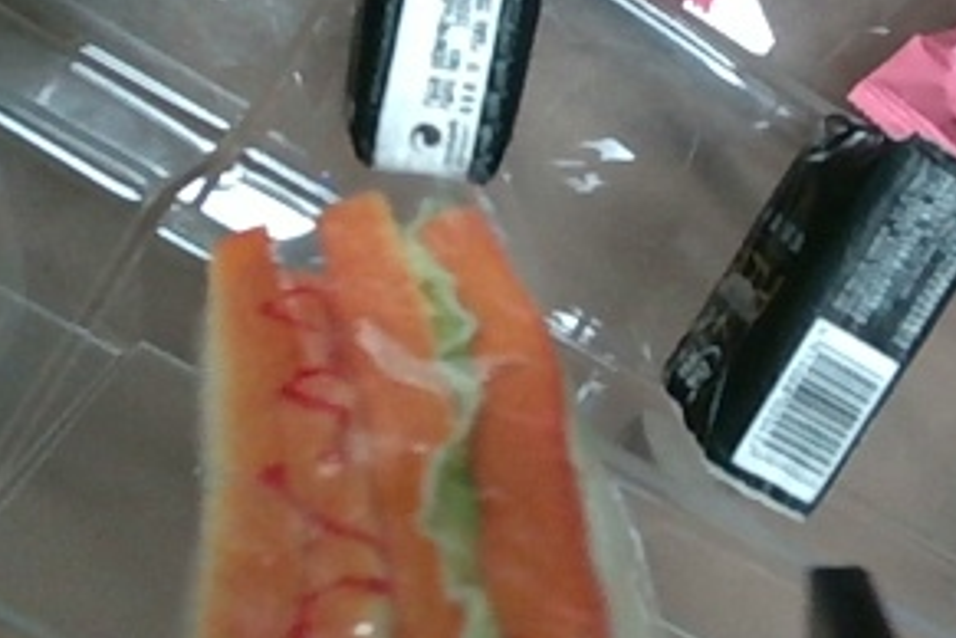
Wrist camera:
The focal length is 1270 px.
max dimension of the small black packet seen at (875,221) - 7.2 cm
